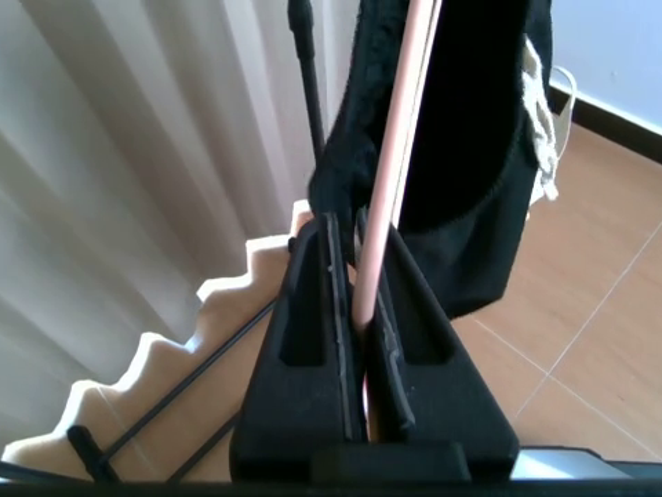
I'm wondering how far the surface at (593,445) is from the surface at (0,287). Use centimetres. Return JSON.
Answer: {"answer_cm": 127.3}
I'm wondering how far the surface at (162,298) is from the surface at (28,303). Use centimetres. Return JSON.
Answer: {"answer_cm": 30.9}
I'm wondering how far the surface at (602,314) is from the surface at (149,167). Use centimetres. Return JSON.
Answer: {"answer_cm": 116.5}
